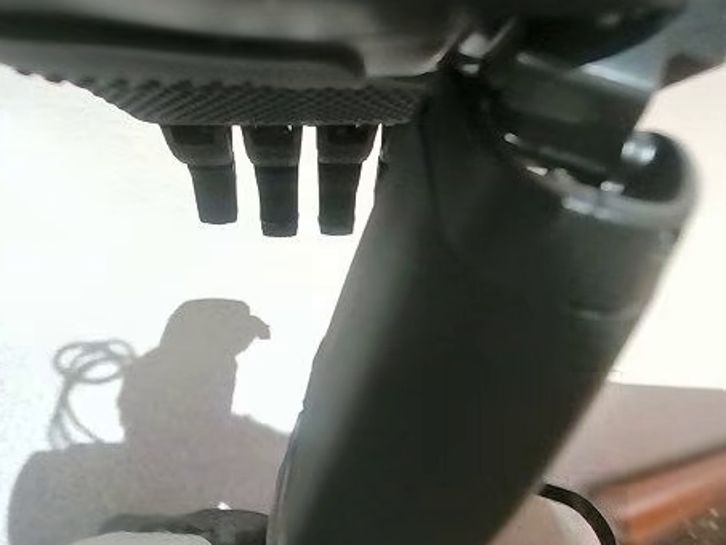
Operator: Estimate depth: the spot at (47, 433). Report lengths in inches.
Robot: About 19.6in from the camera.
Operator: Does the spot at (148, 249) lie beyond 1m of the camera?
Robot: nope
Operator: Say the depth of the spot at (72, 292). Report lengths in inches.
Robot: Approximately 21.1in.
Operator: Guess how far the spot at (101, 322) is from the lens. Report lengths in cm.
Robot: That's 54.0cm.
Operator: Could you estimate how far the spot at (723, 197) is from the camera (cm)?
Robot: That's 111.3cm.
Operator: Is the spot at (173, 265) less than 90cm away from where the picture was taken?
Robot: yep
